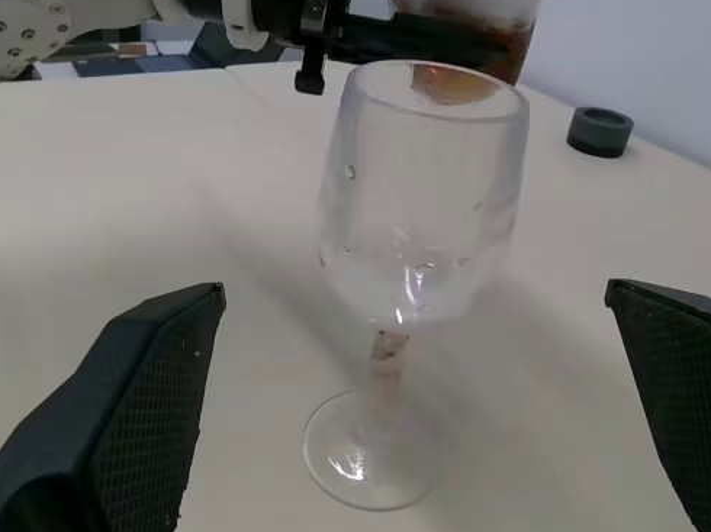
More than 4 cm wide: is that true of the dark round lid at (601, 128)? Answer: yes
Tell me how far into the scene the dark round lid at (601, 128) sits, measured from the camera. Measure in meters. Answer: 0.603 m
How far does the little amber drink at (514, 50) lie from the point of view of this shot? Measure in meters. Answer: 0.243 m
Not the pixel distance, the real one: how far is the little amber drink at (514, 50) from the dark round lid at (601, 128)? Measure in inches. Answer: 16.1 in
